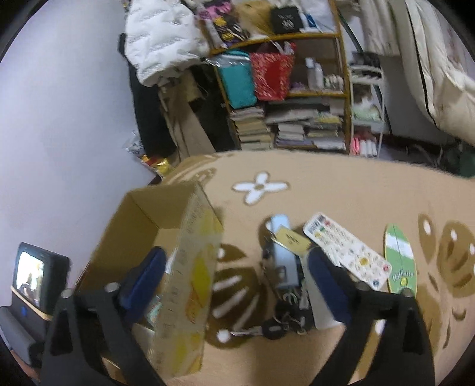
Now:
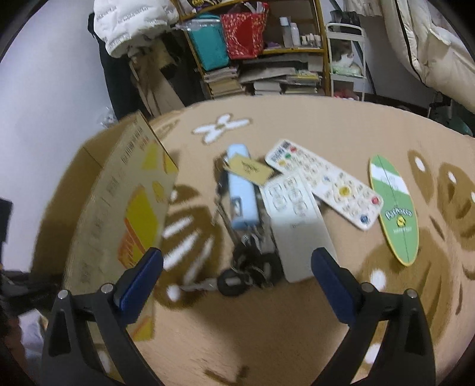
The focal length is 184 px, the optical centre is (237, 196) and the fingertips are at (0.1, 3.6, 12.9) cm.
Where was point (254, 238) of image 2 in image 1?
[293, 297]
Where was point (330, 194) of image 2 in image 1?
[353, 263]
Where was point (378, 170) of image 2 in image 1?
[391, 239]
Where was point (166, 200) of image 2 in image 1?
[215, 258]
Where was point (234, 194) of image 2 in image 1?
[280, 263]
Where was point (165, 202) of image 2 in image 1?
[214, 259]
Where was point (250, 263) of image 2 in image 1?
[290, 316]
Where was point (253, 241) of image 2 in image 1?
[292, 299]
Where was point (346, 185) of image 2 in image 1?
[365, 256]
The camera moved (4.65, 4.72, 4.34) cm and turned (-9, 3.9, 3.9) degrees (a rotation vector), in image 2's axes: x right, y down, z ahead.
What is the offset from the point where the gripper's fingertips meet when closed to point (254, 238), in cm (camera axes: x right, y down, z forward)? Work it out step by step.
Match in image 1: (293, 297)
Lens distortion: too large to triangulate
Depth by eye ≈ 16.7 cm
Right of the camera = (x − centre x) × depth / focal length = (254 − 237) × 16.7 / 184 = 1.5 cm
Down from the camera = (y − centre y) × depth / focal length = (238 − 196) × 16.7 / 184 = 3.8 cm
From the fingertips = (right, down, depth) − fingertips = (1.5, 3.8, 16.7) − (0.1, 3.6, 12.9) = (1.4, 0.2, 3.8) cm
Is that point where the fingertips would close? no
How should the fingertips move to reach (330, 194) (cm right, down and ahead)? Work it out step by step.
Match in image 1: (353, 263)
Lens distortion: too large to triangulate
Depth by eye ≈ 16.8 cm
Right of the camera ≈ 9.4 cm
Down from the camera ≈ -0.3 cm
From the fingertips = (right, down, depth) − fingertips = (9.4, -0.3, 16.8) − (0.1, 3.6, 12.9) = (9.3, -3.9, 3.9) cm
Is that point where the fingertips would close? no
